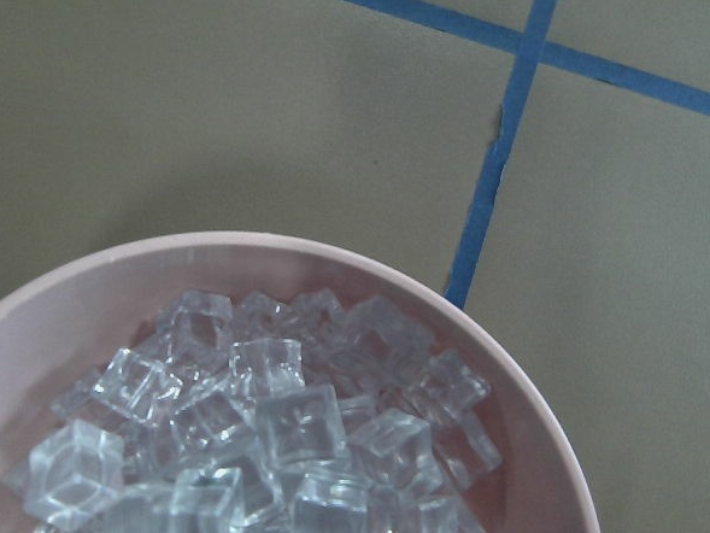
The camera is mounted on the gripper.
closest to lens, pixel <171, 482> or pixel <609, 270> - pixel <171, 482>
pixel <463, 93> z-depth - 247 mm
camera depth of pixel <496, 45> - 249 mm
pixel <83, 287> distance from lens - 152 mm
estimated 3D distance, pixel <571, 423> to pixel <690, 244> - 96 mm
pixel <690, 244> z distance from camera - 252 mm
pixel <571, 423> depth - 248 mm
3D dist pixel <171, 482> to pixel <496, 45> - 219 mm
